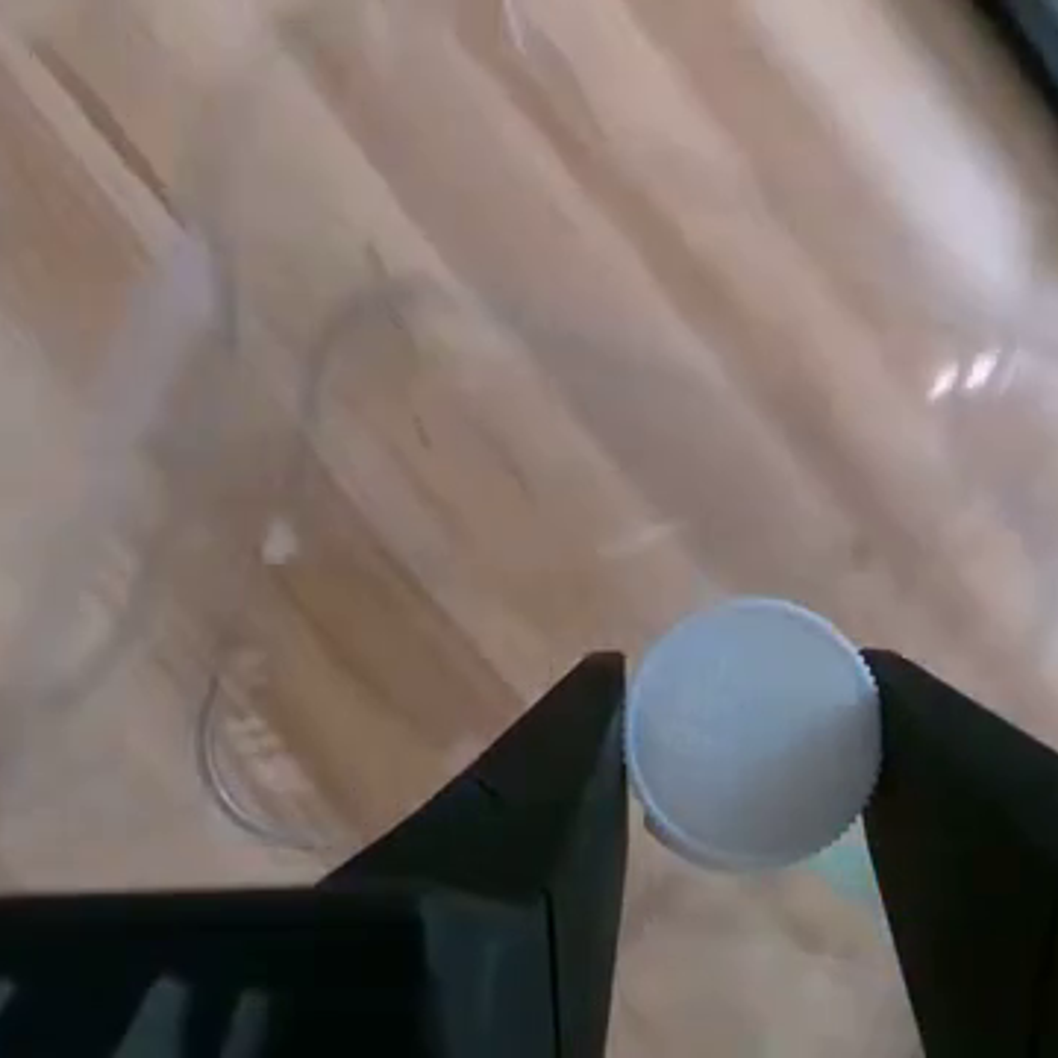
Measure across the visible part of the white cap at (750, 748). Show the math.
Physical span ≈ 2.6 cm
Opposite edges: (750, 598), (750, 868)
Apparent span = 868 - 598 = 270 px
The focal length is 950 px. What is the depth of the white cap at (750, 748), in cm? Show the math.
Depth = focal length · physical span / apparent span = 950 · 2.6 / 270 = 9.1 cm
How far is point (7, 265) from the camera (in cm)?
22.1
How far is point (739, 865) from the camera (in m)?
0.092
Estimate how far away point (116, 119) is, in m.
0.229
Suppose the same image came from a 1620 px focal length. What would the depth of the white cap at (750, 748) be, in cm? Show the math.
Depth = focal length · physical span / apparent span = 1620 · 2.6 / 270 = 15.6 cm
